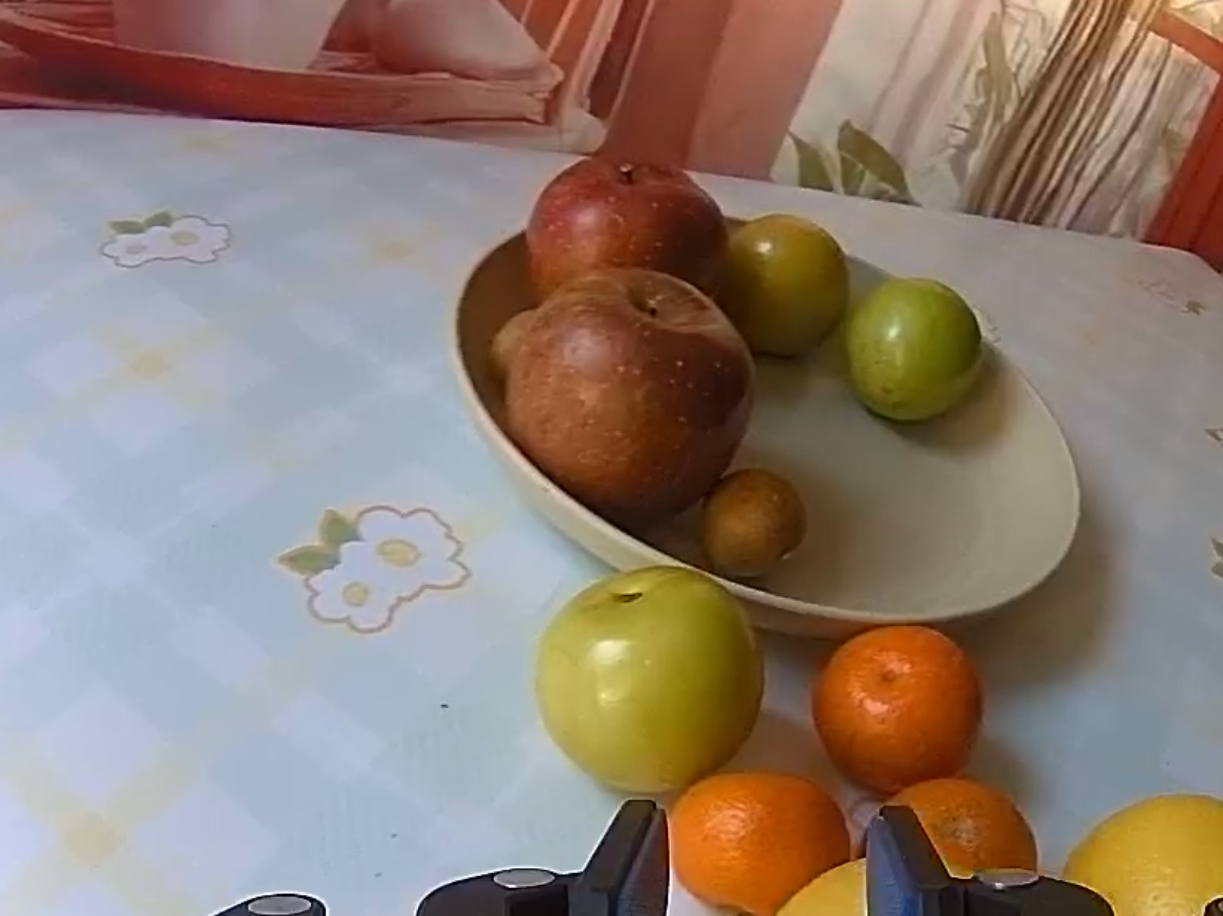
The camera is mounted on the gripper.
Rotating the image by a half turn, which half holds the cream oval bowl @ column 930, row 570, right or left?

left

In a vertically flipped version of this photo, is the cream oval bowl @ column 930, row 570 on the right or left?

right

